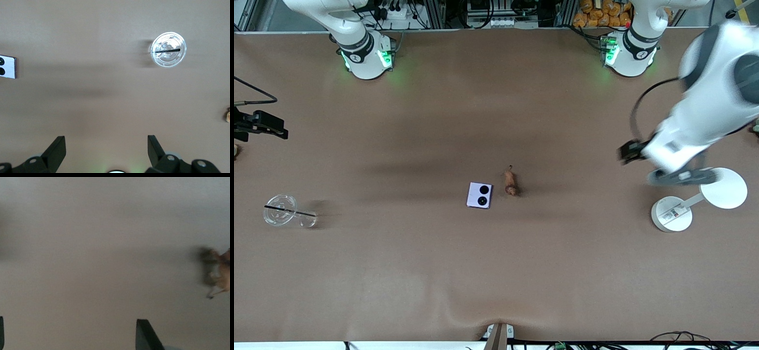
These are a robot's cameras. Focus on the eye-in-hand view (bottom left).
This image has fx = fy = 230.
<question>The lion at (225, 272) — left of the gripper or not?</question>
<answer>No</answer>
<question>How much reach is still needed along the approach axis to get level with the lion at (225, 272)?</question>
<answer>27.6 centimetres</answer>
